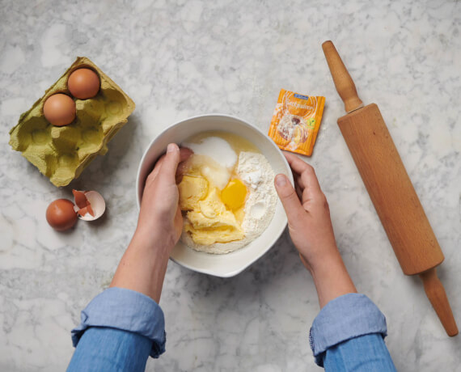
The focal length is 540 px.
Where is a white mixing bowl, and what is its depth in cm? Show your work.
Position in the image: (272, 156)
Edges: (200, 116), (239, 271)
Apparent span = √((239 - 200)² + (271 - 116)²) = 160 px
Real span ≈ 21.6 cm
Distance from the camera = focal length · real span / apparent span = 540 · 21.6 / 160 = 72.9 cm
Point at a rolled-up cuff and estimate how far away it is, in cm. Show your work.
Position in the image: (124, 316)
Edges: (84, 309), (164, 323)
Apparent span = √((164 - 84)² + (323 - 309)²) = 81 px
Real span ≈ 9.3 cm
Distance from the camera = focal length · real span / apparent span = 540 · 9.3 / 81 = 62.0 cm
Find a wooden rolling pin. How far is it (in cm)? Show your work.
Position in the image: (390, 189)
Edges: (327, 41), (455, 335)
Apparent span = √((455 - 327)² + (335 - 41)²) = 321 px
Real span ≈ 44.3 cm
Distance from the camera = focal length · real span / apparent span = 540 · 44.3 / 321 = 74.5 cm
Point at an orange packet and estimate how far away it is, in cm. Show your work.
Position in the image: (296, 121)
Edges: (291, 151), (302, 95)
Apparent span = √((302 - 291)² + (151 - 95)²) = 57 px
Real span ≈ 8.3 cm
Distance from the camera = focal length · real span / apparent span = 540 · 8.3 / 57 = 78.6 cm
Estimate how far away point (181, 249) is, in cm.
72.7
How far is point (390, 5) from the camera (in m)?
0.791
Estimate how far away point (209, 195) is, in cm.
73.0
